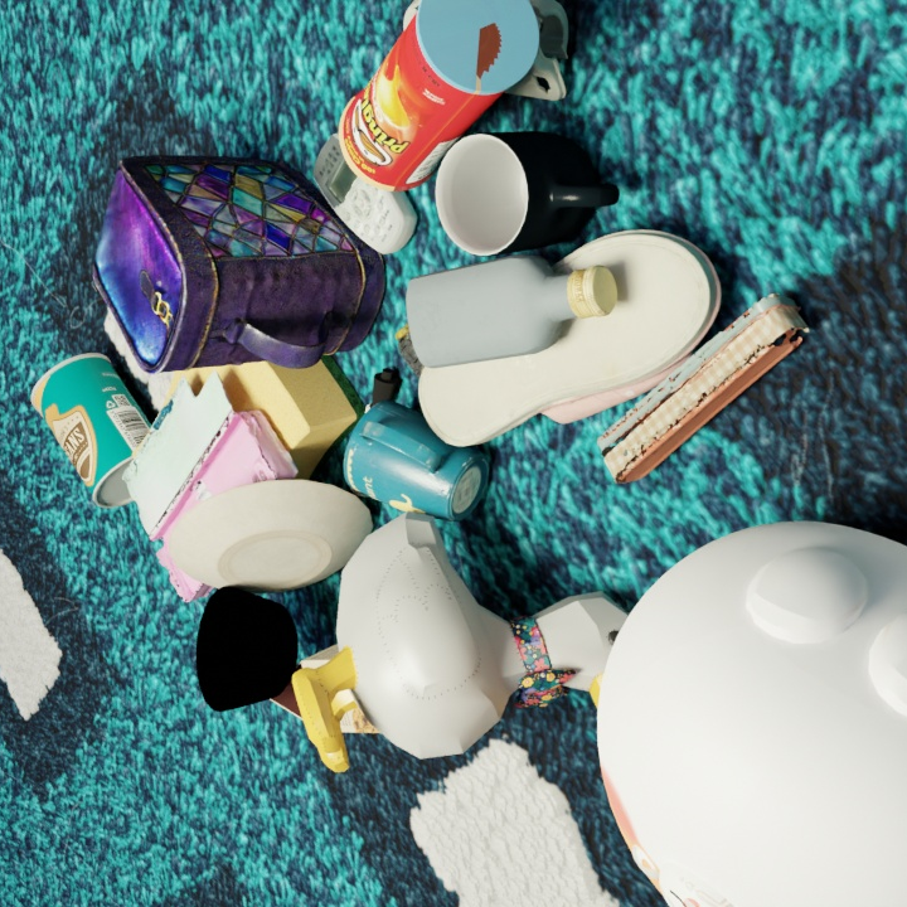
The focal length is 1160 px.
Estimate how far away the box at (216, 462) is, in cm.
111.3
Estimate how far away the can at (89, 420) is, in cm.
129.4
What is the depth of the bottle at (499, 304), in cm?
83.5
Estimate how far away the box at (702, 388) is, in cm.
80.9
